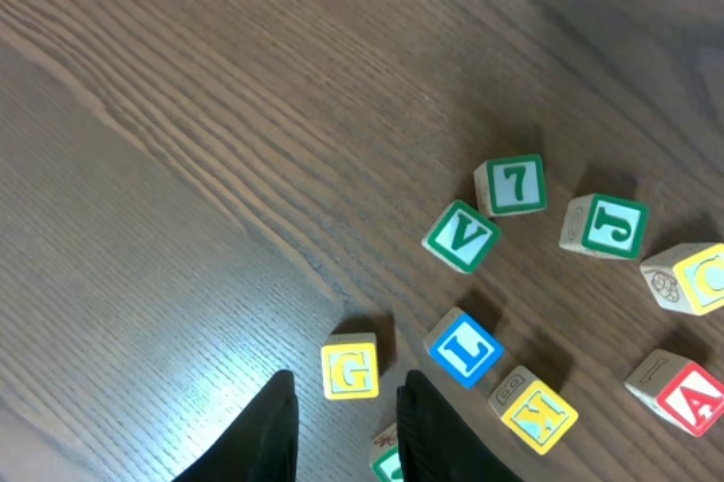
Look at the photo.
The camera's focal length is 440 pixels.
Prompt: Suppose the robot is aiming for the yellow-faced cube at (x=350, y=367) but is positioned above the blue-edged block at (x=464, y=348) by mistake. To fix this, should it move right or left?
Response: Left.

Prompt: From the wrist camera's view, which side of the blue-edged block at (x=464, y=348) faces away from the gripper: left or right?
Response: Right.

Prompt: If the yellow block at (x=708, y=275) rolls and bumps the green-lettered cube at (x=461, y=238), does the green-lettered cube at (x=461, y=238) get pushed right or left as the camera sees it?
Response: Left.

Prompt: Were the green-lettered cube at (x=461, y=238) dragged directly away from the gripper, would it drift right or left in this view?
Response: Right.

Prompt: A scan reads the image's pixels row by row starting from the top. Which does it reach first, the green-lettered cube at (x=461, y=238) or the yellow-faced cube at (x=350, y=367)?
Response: The green-lettered cube.

